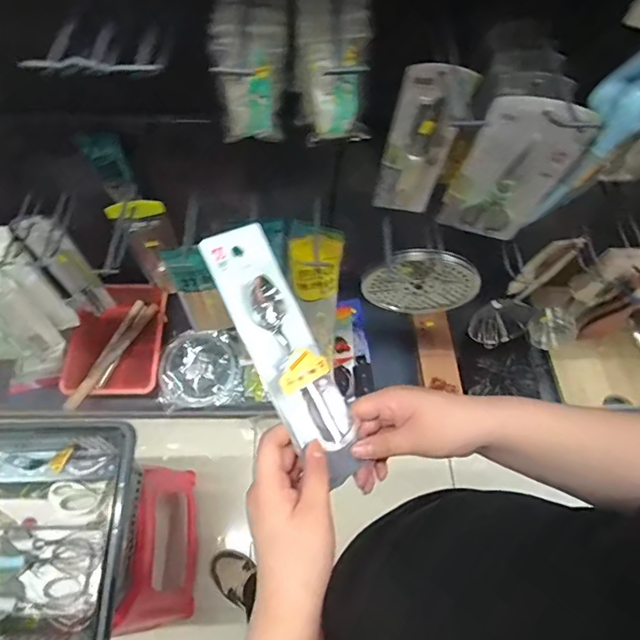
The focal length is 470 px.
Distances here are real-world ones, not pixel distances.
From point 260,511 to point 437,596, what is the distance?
151 mm

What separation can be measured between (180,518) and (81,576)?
0.542 m

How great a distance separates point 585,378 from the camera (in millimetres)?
1352

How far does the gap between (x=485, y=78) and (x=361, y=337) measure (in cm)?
93.8

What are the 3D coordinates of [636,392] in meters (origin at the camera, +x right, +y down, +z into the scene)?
(0.875, 0.192, 1.364)

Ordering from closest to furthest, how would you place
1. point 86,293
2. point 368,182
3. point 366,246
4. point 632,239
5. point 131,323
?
1. point 632,239
2. point 86,293
3. point 368,182
4. point 366,246
5. point 131,323

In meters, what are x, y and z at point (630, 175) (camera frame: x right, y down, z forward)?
(0.528, -0.250, 0.799)

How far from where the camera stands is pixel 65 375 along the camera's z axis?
4.094 ft

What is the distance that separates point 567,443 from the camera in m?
0.426

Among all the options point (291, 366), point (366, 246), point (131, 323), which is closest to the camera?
point (291, 366)

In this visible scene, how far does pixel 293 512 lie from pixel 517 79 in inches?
21.45

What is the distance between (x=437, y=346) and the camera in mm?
1372

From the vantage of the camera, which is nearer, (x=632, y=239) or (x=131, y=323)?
(x=632, y=239)

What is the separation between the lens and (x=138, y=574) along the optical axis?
940 mm

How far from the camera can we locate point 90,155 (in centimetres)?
86.7

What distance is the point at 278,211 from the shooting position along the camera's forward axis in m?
1.268

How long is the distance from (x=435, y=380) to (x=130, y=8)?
1.136 m

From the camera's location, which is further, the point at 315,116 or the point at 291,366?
the point at 315,116

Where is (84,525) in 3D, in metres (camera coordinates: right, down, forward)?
(-0.401, 0.344, 0.814)

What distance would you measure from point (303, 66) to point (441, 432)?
0.447 meters

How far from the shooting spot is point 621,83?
1.700 ft

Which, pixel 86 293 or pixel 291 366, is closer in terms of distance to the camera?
pixel 291 366

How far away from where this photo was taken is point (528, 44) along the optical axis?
57.4cm
